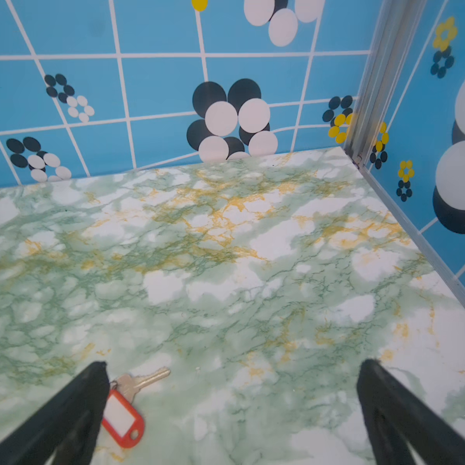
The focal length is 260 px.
**Question:** In this wrist-cam shot, is the silver key right of the fingers? Write 1 for yes and 0 for no.
**Answer:** 0

**Question:** can u tell if the red tag is left or right of gripper
**Answer:** left

**Question:** How far away does the red tag sit from the point where this was shot, in meters? Number only.
**Answer:** 0.215

**Question:** How far ahead along the tool axis is the silver key from the TCP, in meters? Number only.
**Answer:** 0.086

